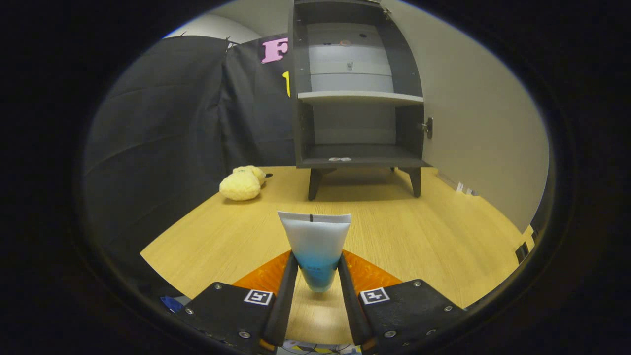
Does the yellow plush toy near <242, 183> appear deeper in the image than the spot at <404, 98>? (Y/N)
Y
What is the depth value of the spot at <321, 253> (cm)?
11.1 cm
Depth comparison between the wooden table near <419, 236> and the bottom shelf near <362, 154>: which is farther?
the bottom shelf
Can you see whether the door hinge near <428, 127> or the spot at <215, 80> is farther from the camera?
the spot at <215, 80>
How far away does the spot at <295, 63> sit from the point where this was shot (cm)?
28.9 cm
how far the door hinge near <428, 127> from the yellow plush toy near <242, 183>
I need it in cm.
56.9 cm
